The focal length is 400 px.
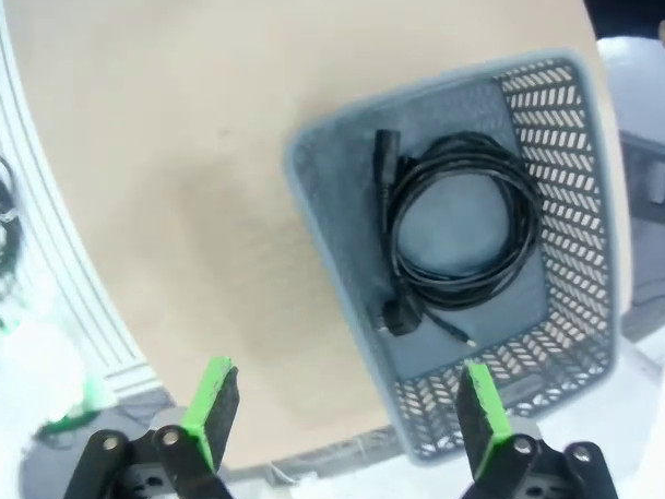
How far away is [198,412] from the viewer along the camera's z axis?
3.83 inches

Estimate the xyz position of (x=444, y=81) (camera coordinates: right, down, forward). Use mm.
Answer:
(67, -102, 219)

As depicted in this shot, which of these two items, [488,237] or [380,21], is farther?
[488,237]

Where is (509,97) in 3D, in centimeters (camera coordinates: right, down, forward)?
(16.6, -14.4, 33.0)

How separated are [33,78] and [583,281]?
582 mm

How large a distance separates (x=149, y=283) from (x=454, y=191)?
314mm

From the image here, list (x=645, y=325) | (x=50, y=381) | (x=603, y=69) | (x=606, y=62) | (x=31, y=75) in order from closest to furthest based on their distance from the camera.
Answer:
(x=31, y=75) < (x=603, y=69) < (x=50, y=381) < (x=606, y=62) < (x=645, y=325)

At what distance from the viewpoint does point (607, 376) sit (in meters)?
0.307

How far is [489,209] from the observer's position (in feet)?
1.212

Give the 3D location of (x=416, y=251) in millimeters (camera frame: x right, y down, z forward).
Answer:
(81, 2, 377)

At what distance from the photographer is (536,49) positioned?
0.325 meters

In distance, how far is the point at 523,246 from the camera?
0.363 meters

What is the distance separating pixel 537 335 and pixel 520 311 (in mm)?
36

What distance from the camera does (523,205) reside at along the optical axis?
0.355m

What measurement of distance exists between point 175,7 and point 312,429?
0.472 metres

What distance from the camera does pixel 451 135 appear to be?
1.085 ft

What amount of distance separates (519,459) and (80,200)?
0.409 meters

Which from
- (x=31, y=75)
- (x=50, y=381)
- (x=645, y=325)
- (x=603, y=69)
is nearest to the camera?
(x=31, y=75)

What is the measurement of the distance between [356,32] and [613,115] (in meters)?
0.297

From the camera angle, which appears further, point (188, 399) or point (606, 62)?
point (606, 62)

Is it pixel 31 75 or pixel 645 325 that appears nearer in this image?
pixel 31 75

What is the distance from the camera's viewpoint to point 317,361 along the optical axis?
0.411 m

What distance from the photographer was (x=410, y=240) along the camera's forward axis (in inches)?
14.71
